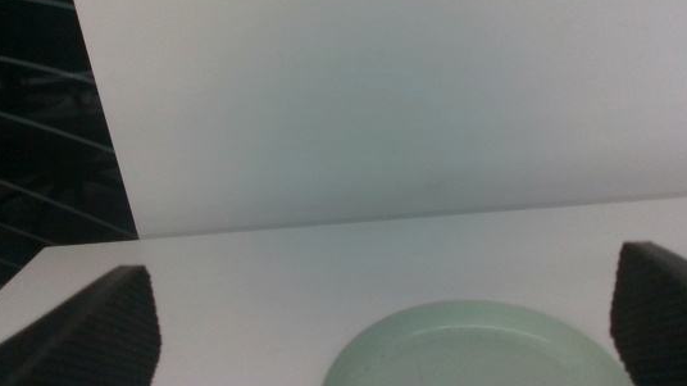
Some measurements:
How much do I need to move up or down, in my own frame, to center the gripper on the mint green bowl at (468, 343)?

down 20.1 cm

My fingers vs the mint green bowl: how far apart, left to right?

right 7.0 cm

